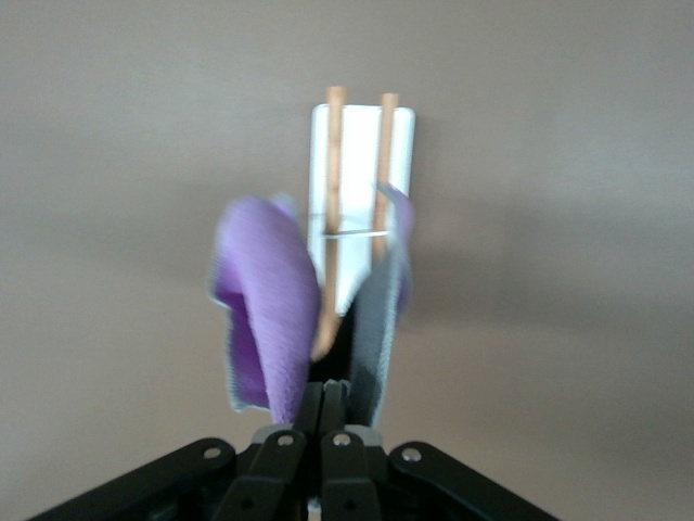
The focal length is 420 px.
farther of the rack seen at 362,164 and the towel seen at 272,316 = rack
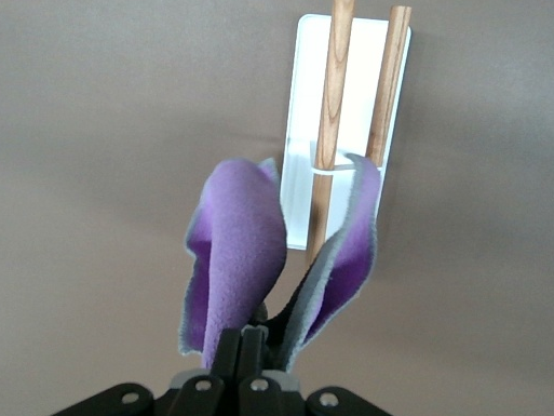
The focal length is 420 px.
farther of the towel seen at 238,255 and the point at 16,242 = point at 16,242
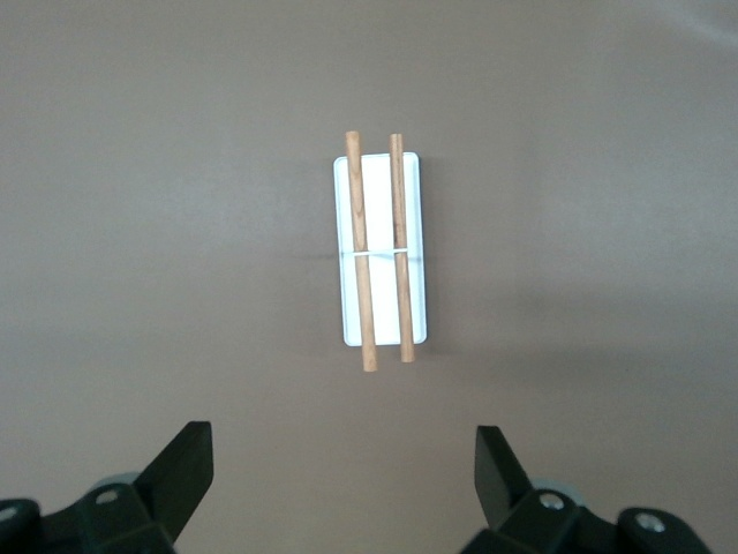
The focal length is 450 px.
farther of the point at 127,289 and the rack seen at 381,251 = point at 127,289
